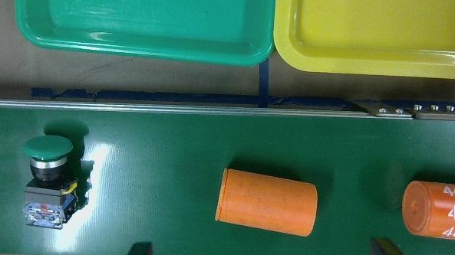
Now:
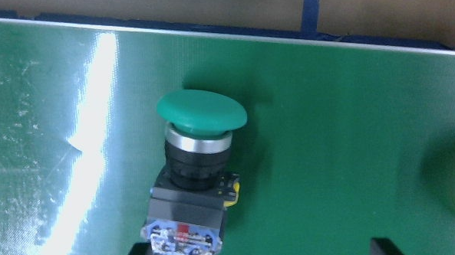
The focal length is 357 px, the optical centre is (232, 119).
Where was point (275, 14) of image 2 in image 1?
[243, 86]
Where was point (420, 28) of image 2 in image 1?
[330, 91]
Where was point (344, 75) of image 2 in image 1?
[275, 130]
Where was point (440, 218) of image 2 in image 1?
[334, 203]
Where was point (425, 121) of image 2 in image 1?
[319, 151]
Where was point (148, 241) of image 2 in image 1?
on the gripper
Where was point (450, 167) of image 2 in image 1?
[336, 175]
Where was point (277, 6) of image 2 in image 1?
[244, 81]
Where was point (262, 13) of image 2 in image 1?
[235, 86]
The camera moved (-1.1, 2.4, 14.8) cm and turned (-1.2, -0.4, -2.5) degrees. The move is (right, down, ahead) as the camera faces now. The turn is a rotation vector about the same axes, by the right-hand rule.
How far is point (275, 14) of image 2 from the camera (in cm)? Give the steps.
Match in image 1: (243, 86)
Lens distortion: small
Corrected for the turn = (243, 86) rotated by (1.2, 0.4, 2.5) degrees = (247, 79)
Disparity in y = 79 - 14 = 65 px
Pixels from centre = 79 - 119 = -40 px
Depth = (focal length * move down - pixels from centre * move ahead) / disparity = (357 * 2.4 - (-40) * 14.8) / 65 = (856.8 - (-592)) / 65 = 1448.8 / 65 = 22.3 cm
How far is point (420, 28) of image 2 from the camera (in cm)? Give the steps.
Match in image 1: (330, 91)
Lens distortion: small
Corrected for the turn = (330, 91) rotated by (1.2, 0.4, 2.5) degrees = (334, 88)
Disparity in x = 334 - 420 = -86 px
Pixels from centre = 334 - 232 = 102 px
Depth = (focal length * move right - pixels from centre * move ahead) / disparity = (357 * (-1.1) - 102 * 14.8) / (-86) = (-392.7 - 1509.6) / (-86) = -1902.3 / (-86) = 22.1 cm
